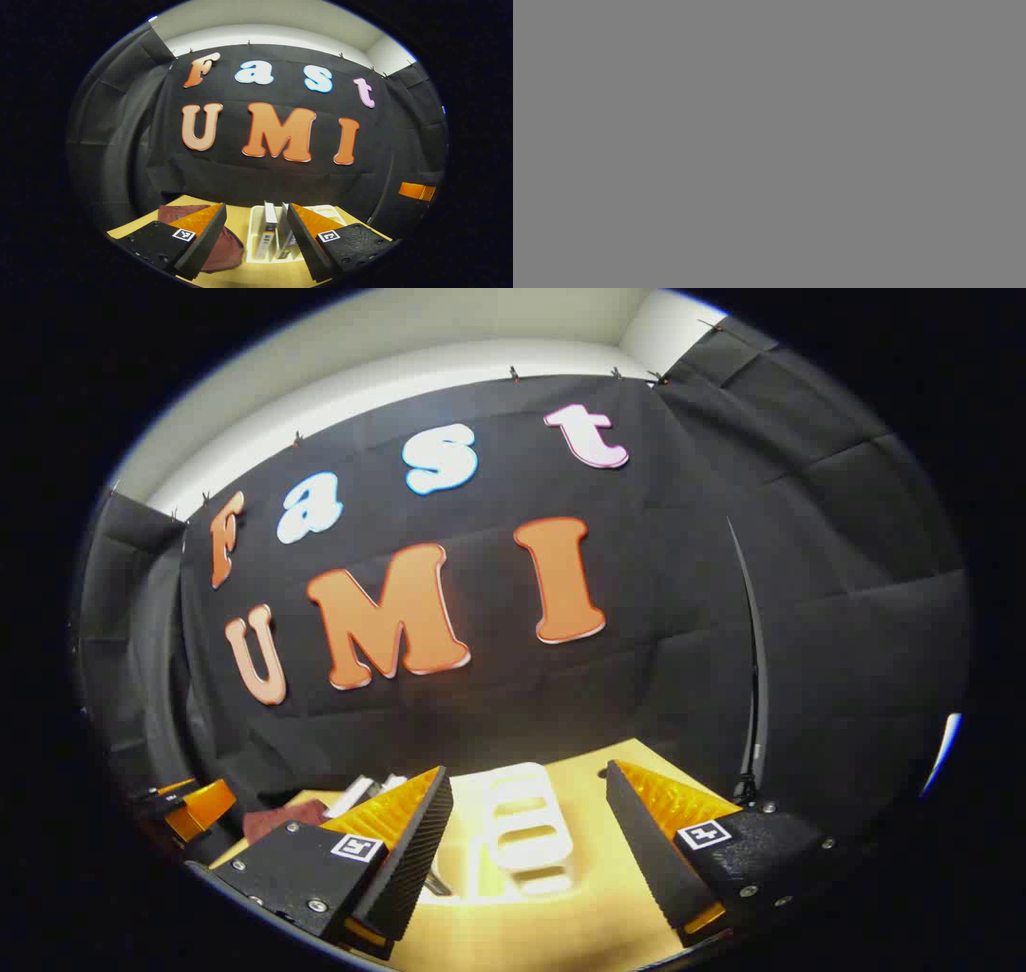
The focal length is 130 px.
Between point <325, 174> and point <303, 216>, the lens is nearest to point <303, 216>.
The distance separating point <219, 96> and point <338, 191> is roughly 99.3 cm.
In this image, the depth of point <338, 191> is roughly 66.1 cm.
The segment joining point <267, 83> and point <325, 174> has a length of 69.1 cm.
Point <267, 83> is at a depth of 66.5 cm.
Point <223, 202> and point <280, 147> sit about 52.4 cm from each other.
